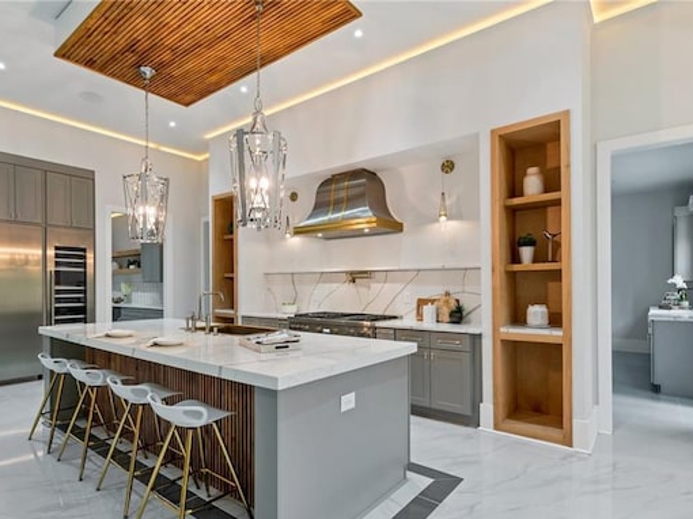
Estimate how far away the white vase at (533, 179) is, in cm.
379.5
